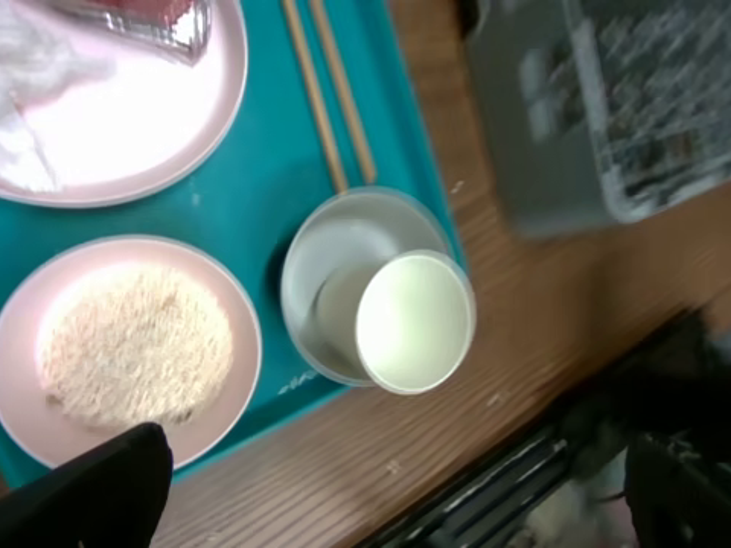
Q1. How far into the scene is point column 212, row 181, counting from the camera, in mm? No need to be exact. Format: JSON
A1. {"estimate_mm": 310}

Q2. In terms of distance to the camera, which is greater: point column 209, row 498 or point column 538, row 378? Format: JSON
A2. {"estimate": "point column 538, row 378"}

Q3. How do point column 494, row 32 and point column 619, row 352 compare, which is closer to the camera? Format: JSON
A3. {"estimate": "point column 494, row 32"}

